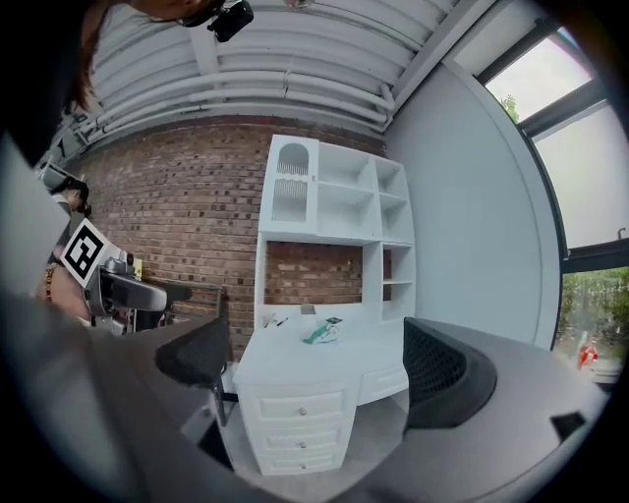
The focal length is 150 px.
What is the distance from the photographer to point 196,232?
925mm

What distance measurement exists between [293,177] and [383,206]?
0.735 m

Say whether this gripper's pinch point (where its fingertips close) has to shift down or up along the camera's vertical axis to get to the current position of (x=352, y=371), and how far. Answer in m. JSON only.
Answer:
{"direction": "down", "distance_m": 0.351}

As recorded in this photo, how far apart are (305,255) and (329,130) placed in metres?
1.320

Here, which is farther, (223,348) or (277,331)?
(277,331)

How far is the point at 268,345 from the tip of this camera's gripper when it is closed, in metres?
0.591

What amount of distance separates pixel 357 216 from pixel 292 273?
660mm

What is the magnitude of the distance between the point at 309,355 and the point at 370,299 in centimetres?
59.1

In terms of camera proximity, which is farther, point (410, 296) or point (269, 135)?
point (269, 135)

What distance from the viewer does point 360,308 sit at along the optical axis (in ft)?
3.294

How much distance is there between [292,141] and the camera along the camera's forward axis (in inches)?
32.36

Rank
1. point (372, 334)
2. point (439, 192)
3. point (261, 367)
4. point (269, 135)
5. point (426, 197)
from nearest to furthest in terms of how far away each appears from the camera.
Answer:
point (261, 367), point (372, 334), point (439, 192), point (426, 197), point (269, 135)

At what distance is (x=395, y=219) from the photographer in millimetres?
1070

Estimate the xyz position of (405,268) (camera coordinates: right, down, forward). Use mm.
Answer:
(653, 147, 960)

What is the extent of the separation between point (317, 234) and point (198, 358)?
75.5cm

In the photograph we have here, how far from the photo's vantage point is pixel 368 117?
111.2 cm

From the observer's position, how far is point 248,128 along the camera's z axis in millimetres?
1107

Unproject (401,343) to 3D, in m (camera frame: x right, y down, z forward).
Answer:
(0.397, 0.434, 0.549)

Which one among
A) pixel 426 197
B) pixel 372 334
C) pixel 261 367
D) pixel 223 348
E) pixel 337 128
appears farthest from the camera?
pixel 337 128

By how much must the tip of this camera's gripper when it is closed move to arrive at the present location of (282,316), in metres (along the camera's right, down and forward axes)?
(-0.198, 0.391, 0.789)

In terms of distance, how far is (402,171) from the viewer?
100.2cm

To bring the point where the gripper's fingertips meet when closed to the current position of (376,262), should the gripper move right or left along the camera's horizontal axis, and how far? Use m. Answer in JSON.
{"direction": "right", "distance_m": 0.402}

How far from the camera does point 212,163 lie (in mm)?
1003

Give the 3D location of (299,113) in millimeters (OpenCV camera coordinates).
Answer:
(-152, -1363, 1185)

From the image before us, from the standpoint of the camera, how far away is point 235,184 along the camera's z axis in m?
1.028

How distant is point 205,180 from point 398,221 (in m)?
1.562

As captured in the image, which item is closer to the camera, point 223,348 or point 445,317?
point 223,348
